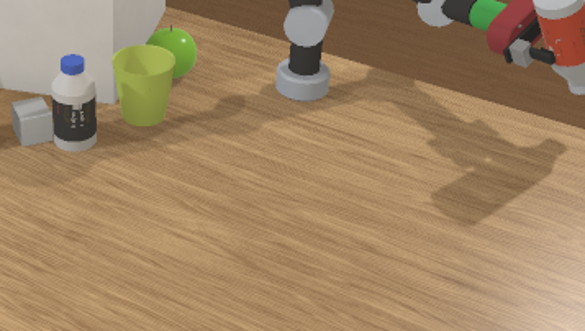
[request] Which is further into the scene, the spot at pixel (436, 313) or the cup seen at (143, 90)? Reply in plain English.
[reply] The cup seen at (143, 90).
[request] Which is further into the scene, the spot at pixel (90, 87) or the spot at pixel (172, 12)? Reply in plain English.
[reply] The spot at pixel (172, 12).
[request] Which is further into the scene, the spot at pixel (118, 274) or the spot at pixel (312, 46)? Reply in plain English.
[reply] The spot at pixel (312, 46).
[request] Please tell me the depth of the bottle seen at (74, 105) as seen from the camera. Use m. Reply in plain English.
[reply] Looks like 1.27 m.
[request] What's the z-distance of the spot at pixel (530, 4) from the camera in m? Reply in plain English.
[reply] I'd estimate 1.39 m.
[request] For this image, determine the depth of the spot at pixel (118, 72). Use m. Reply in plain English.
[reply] About 1.32 m.
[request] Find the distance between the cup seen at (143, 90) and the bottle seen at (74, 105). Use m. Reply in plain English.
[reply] Roughly 0.10 m in a straight line.
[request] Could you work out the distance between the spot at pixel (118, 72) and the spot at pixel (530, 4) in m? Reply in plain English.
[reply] About 0.54 m, straight-line.
